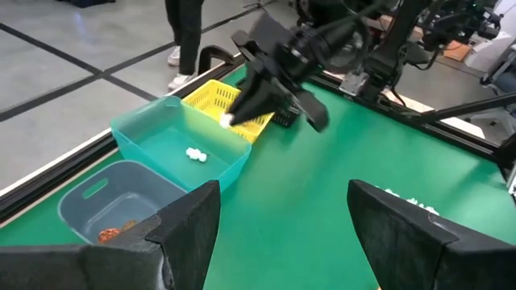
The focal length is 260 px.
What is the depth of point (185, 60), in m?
1.89
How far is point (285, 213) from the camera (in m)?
0.43
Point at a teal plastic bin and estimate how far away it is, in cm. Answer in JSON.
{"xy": [164, 128], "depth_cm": 48.6}
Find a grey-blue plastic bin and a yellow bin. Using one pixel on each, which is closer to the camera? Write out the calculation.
Grey-blue plastic bin: pixel (130, 192), depth ~ 36.9 cm
Yellow bin: pixel (212, 97), depth ~ 56.3 cm
Compare the depths: 36.9 < 56.3
Closer: grey-blue plastic bin
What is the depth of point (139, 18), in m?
2.80
